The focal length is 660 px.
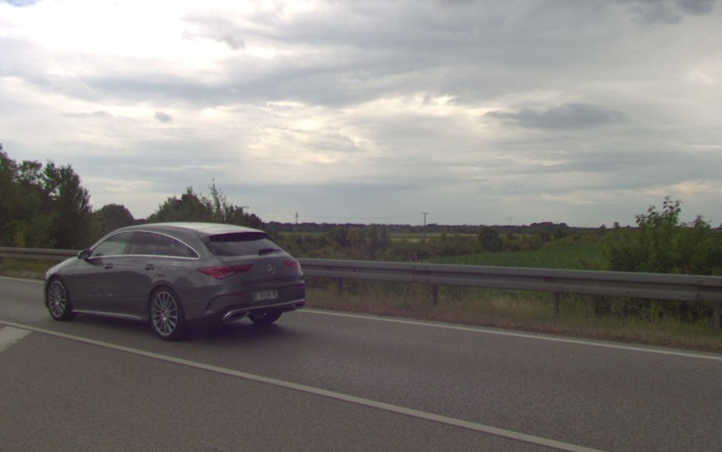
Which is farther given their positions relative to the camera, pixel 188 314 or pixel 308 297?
pixel 188 314

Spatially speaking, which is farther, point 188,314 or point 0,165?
point 0,165

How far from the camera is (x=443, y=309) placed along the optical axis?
10.2 m

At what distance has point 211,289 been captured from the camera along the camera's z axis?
7.37 meters

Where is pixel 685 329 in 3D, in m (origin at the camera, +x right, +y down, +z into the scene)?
(3.83, 1.19, 8.24)

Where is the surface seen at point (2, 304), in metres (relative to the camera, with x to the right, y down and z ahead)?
(-6.71, 1.43, 11.98)

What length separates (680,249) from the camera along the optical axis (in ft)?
32.7

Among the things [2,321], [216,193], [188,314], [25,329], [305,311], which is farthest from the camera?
[216,193]

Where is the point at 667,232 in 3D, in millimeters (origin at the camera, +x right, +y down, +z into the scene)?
(4291, 78, 9726)

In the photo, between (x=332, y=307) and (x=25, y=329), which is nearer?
(x=332, y=307)

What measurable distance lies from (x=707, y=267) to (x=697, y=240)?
1.33ft

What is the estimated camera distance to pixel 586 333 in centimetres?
837

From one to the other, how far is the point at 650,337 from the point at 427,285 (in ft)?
11.1

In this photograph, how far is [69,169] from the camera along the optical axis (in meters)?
32.0

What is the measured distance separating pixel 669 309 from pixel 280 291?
568cm

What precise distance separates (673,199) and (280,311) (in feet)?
20.2

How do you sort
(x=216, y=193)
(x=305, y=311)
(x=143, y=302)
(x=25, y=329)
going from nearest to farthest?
1. (x=305, y=311)
2. (x=143, y=302)
3. (x=25, y=329)
4. (x=216, y=193)

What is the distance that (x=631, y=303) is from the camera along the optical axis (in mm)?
9894

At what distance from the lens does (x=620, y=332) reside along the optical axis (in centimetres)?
826

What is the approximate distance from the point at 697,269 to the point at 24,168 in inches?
1260

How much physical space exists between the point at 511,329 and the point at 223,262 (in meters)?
3.89

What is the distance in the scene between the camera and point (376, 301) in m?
7.10

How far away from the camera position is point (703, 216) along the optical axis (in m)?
10.1
